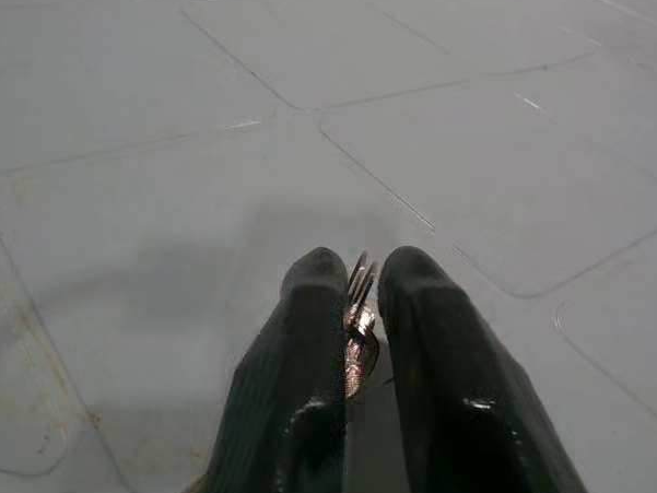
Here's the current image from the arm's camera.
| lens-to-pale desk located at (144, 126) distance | 15 cm |
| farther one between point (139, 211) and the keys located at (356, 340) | Point (139, 211) |
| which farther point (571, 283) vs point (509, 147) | Point (509, 147) |
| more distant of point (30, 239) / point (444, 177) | Point (444, 177) |
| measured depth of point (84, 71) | 16 cm |
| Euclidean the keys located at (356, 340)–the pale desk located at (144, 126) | 10 cm |
